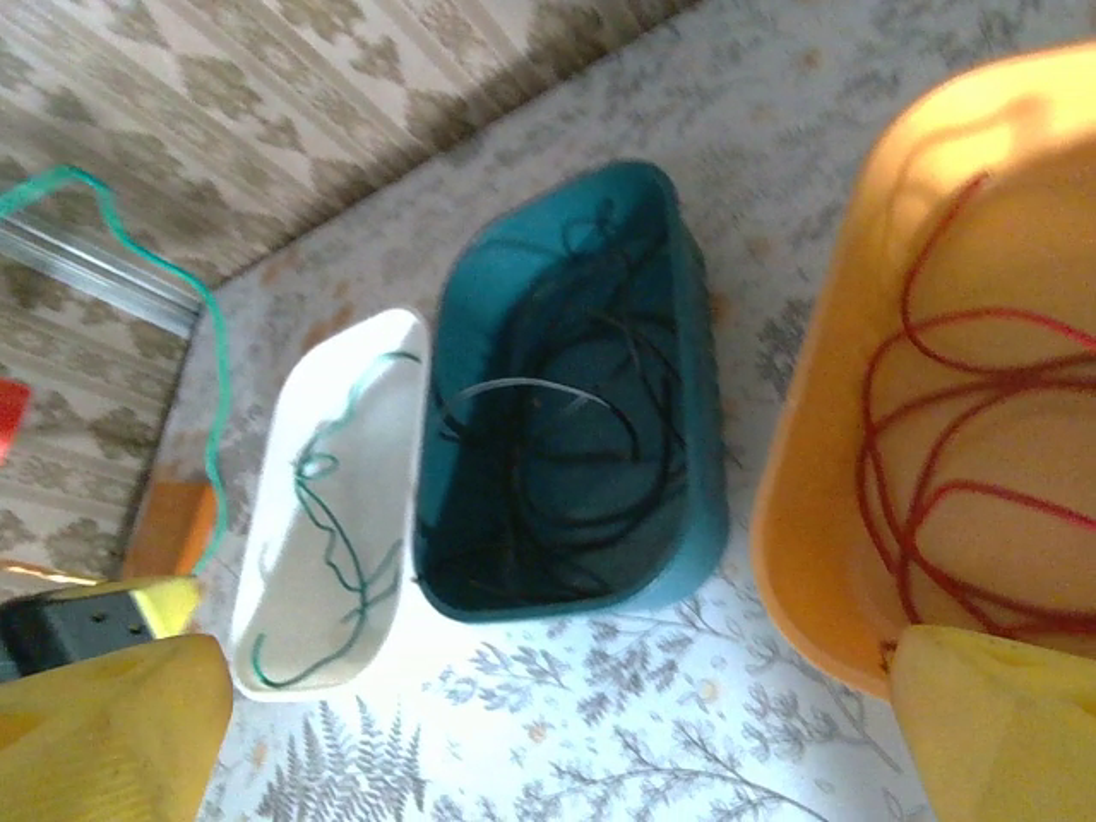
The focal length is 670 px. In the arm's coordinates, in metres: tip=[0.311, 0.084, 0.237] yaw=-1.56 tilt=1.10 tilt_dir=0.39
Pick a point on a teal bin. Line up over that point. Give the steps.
Teal bin: at (572, 483)
Going straight down, the gripper lands at: (909, 745)
Offset right in the image ≈ -0.140 m
Offset up in the image ≈ 0.144 m
Image right, in the arm's axes = (cos(yaw), sin(yaw)) = (cos(-1.56), sin(-1.56)) = (0.011, -1.000)
Image up, in the arm's axes = (-sin(yaw), cos(yaw)) = (1.000, 0.011)
Move = offset right × image right + offset up × image up = -0.140 × (0.011, -1.000) + 0.144 × (1.000, 0.011) = (0.142, 0.142) m
New position = tip + move = (0.311, 0.084) + (0.142, 0.142) = (0.453, 0.226) m
Distance to move = √(0.142² + 0.142²) = 0.201 m
Lined up before the move (within 0.02 m)? 0.201 ≥ 0.02, so no
